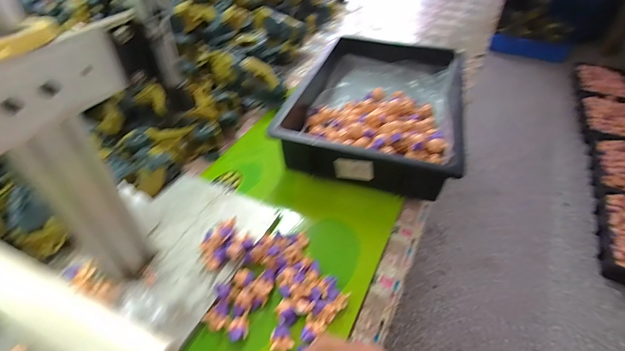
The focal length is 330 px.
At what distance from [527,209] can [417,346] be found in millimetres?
718

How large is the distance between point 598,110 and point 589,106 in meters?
0.034

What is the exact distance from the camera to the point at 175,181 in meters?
0.575

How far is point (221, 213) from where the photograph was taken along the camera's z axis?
0.521m

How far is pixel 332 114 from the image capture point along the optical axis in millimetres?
668

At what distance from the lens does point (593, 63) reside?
144.8 cm

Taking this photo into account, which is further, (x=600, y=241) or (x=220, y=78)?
(x=600, y=241)

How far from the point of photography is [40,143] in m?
0.289

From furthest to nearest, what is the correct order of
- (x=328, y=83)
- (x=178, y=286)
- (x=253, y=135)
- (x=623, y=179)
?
1. (x=623, y=179)
2. (x=328, y=83)
3. (x=253, y=135)
4. (x=178, y=286)

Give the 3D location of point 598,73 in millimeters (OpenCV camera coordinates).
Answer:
(1230, -439, 1416)

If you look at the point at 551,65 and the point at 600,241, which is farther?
the point at 551,65

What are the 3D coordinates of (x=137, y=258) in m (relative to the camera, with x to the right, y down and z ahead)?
(-0.233, 0.110, 0.438)

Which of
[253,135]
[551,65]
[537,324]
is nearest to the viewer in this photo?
[253,135]

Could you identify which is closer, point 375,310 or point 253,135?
point 375,310

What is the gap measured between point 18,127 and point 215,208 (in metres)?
0.295

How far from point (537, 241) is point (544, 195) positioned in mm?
217

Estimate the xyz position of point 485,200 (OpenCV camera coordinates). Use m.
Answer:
(0.718, 0.105, 1.369)

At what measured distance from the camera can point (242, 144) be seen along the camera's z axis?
0.661 meters

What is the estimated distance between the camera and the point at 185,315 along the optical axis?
0.402 meters

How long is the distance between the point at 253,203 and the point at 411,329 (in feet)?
2.698

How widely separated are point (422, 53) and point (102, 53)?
644 millimetres

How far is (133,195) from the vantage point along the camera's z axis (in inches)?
17.86

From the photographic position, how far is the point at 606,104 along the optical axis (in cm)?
135.9
